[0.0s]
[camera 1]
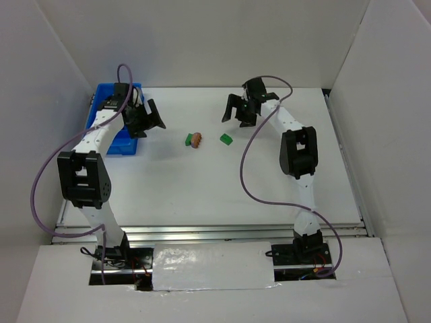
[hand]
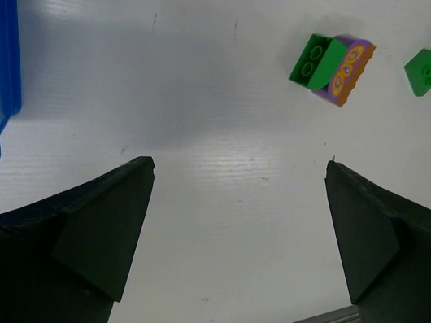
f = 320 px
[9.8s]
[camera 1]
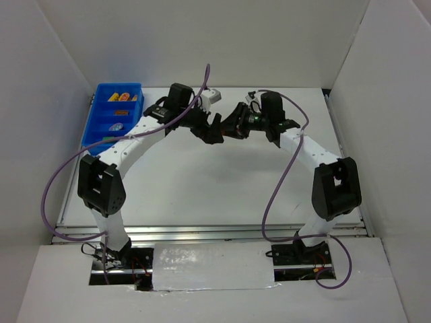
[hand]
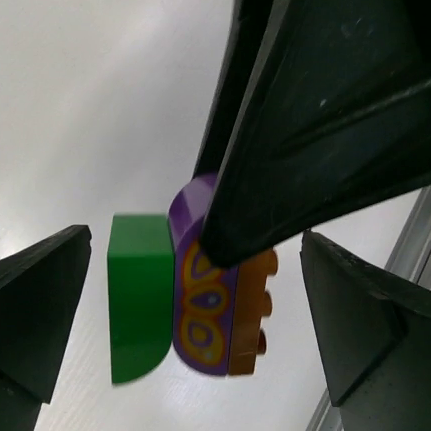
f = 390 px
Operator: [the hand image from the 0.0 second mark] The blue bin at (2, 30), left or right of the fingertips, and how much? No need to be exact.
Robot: 14 centimeters left to line up with the blue bin at (2, 30).
